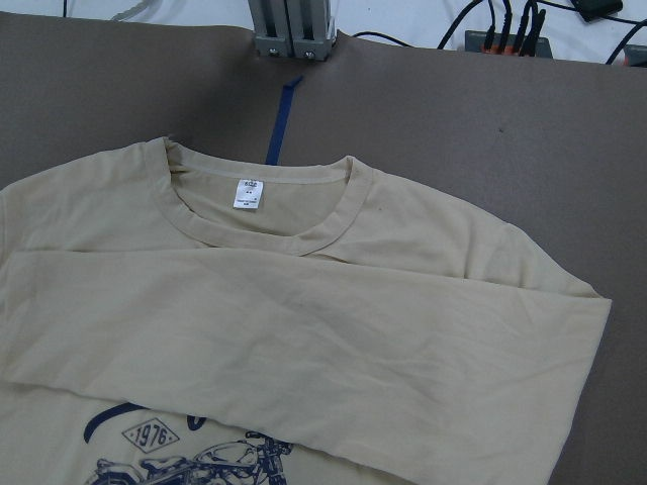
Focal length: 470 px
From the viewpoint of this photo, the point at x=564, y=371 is 32 centimeters away.
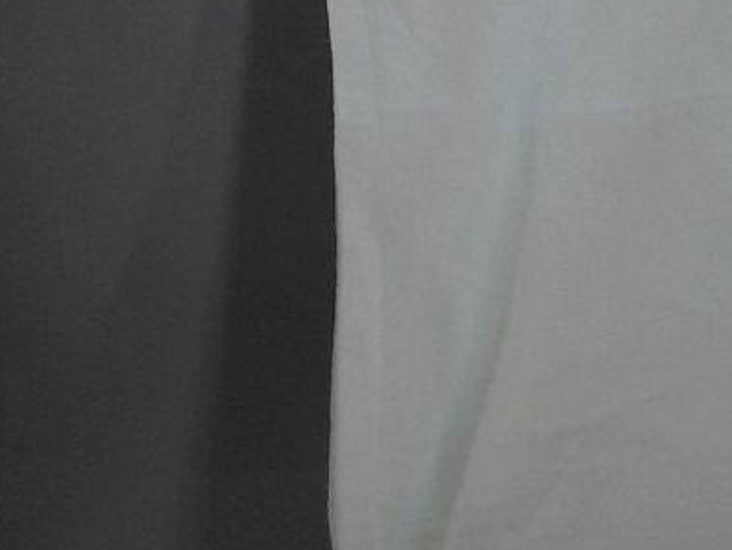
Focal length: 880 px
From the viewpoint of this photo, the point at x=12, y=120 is 26 centimeters away.
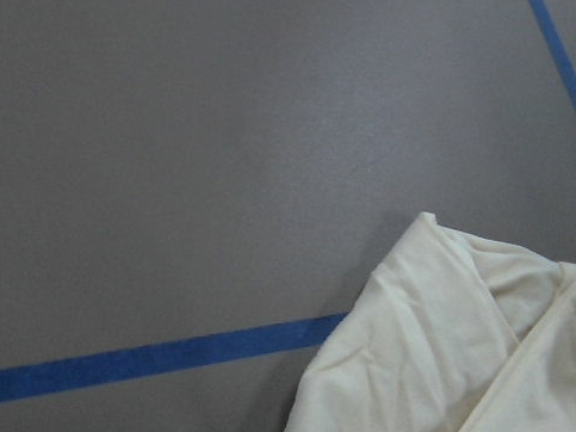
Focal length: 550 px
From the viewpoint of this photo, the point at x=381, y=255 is 22 centimeters away.
